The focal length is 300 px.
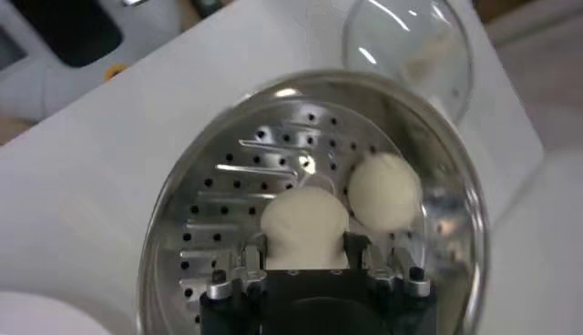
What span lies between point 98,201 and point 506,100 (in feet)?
2.482

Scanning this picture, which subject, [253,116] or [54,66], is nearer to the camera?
[253,116]

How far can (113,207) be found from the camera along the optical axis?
355 millimetres

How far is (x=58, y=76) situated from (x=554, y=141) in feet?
4.037

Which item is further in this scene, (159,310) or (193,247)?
(193,247)

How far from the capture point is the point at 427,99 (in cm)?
54.0

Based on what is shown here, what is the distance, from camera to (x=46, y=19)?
2.437ft

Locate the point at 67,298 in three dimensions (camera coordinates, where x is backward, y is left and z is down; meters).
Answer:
(-0.336, 0.256, 0.142)

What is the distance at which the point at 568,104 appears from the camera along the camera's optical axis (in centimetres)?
77.5

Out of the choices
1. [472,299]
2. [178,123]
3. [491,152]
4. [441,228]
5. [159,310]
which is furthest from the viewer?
[491,152]

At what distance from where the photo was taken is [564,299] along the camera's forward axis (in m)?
0.432

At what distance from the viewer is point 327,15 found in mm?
472

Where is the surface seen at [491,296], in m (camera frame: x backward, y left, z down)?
(-0.497, -0.330, 0.206)

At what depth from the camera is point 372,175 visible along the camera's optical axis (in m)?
0.286

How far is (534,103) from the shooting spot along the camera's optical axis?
0.847 m

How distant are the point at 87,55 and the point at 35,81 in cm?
14.4

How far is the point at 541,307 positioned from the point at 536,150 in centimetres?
37.4

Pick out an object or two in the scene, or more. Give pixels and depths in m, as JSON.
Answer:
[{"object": "cover", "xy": [405, 41], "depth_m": 0.526}, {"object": "steamer", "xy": [183, 218], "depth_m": 0.242}]
